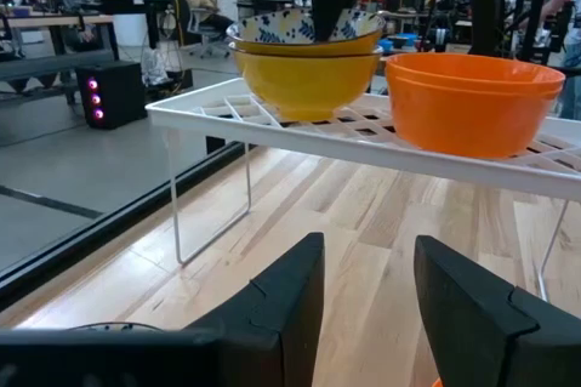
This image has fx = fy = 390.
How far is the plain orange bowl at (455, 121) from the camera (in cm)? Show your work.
Actual span ~ 9.7 cm
Edge pixels: (392, 111), (539, 126)
Span in pixels = sqrt((539 - 392)**2 + (126 - 111)**2) = 148 px
Depth = focal length * actual span / span in pixels = 390 * 9.7 / 148 = 25.6 cm
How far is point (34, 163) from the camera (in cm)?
257.4
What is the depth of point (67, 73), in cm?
350.4
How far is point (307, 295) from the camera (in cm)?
7.4
